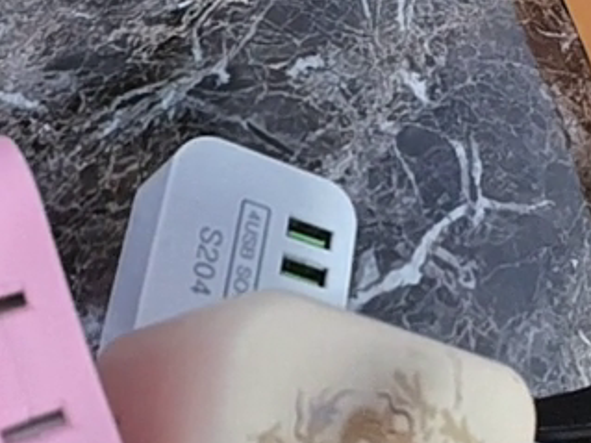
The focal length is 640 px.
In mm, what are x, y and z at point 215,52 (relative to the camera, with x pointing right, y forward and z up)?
(-24, 186, 51)

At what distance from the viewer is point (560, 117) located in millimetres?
269

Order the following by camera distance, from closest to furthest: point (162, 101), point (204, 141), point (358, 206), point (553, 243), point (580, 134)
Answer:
1. point (204, 141)
2. point (162, 101)
3. point (358, 206)
4. point (553, 243)
5. point (580, 134)

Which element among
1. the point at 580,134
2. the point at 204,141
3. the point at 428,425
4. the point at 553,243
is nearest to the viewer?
the point at 428,425

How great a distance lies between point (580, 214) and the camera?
0.259m

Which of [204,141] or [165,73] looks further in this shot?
[165,73]

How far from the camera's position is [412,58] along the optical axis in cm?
22.8

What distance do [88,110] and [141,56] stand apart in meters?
0.024

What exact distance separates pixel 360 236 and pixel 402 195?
24 mm

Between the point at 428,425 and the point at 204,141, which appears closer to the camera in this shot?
the point at 428,425

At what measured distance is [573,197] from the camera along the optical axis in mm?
259

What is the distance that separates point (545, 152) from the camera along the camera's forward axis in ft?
0.840

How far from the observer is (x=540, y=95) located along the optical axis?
0.266 metres

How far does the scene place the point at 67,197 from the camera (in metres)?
0.153

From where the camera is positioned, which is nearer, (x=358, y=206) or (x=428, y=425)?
(x=428, y=425)

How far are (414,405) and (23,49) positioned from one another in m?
0.137

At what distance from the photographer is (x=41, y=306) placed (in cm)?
5.6

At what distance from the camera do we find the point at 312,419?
7.1 cm

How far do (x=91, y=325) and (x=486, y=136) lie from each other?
164mm

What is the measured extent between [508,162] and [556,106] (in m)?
0.054

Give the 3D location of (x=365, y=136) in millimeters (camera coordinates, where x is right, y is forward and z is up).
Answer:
(23, 207, 28)

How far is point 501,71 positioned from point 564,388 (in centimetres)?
13.1

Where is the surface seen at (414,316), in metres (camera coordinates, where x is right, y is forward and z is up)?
(0.038, 0.198, -0.030)
